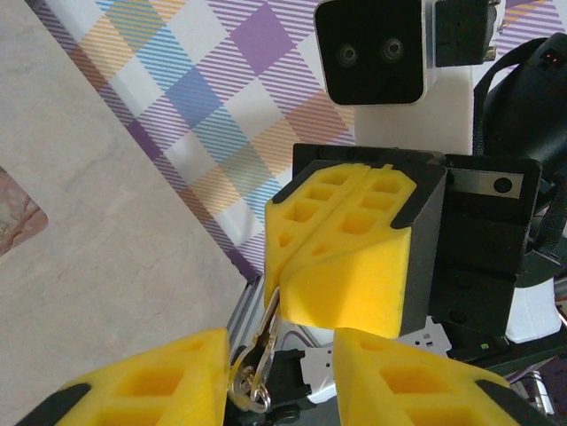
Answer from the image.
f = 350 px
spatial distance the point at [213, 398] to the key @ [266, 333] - 2.8 centimetres
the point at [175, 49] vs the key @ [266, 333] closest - the key @ [266, 333]
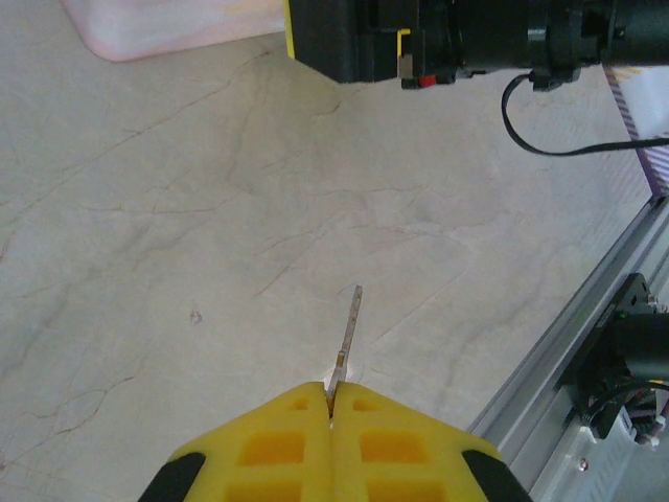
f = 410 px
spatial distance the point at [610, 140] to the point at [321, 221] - 44.6 centimetres
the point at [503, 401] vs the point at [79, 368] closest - the point at [79, 368]
